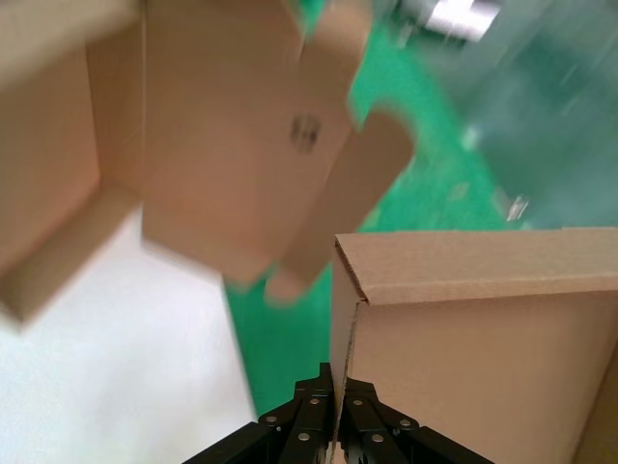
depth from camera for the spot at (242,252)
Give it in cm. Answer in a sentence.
From where the picture was taken, the spot at (242,252) is about 44.8 cm away.

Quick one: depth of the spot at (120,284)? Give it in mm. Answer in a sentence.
The distance between the lens and the spot at (120,284) is 381 mm.

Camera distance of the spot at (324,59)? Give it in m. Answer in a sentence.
The camera is separated from the spot at (324,59) by 0.282 m.

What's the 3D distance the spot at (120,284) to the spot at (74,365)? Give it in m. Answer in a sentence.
Between the spot at (120,284) and the spot at (74,365), the distance is 0.084 m.

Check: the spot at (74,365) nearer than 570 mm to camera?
yes

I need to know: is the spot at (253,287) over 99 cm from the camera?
no

